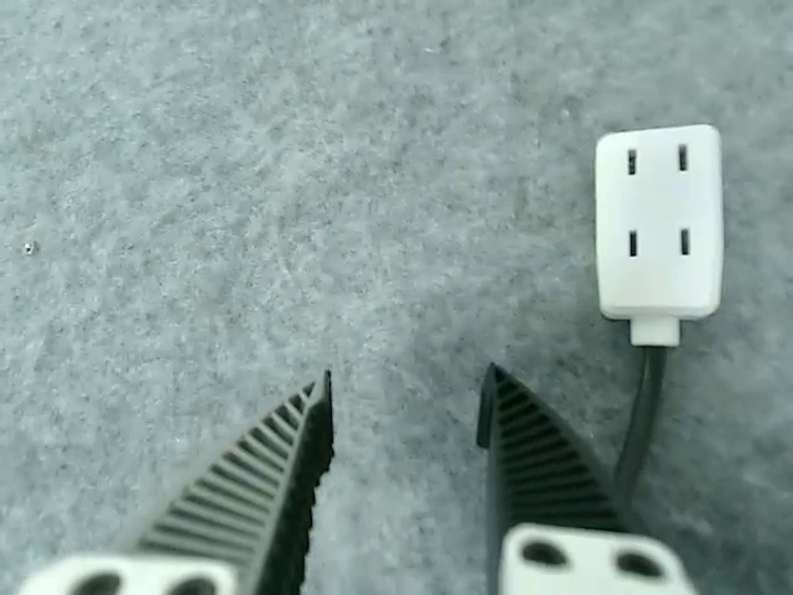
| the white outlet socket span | 56mm. |
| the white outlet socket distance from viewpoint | 143mm. |
